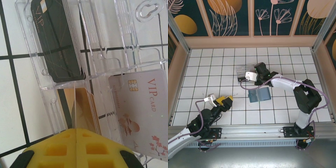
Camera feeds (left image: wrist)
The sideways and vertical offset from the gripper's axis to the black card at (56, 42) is 2.0 cm left and 4.9 cm up.
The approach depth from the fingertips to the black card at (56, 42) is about 7.5 cm.
